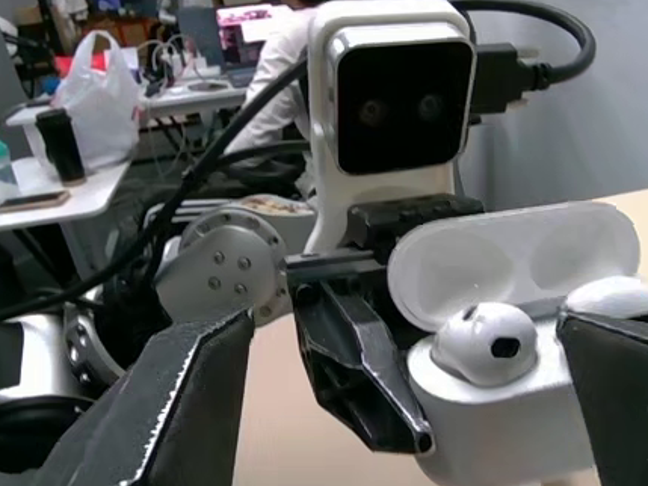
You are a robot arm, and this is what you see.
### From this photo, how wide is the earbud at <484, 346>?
2.2 cm

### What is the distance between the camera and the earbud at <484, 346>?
11.6 cm

